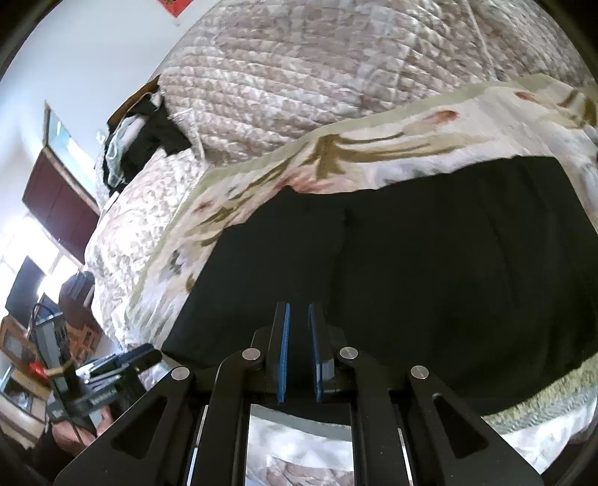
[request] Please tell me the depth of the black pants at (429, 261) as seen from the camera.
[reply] Looks like 5.2 in.
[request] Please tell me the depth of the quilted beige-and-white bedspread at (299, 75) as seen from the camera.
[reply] Looks like 15.6 in.
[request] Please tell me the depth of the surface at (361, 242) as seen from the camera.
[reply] Looks like 7.0 in.
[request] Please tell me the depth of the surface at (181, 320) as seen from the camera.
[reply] Looks like 9.4 in.
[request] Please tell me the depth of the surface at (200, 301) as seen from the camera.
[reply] Looks like 9.6 in.
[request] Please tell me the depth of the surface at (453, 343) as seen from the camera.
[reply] Looks like 3.7 in.
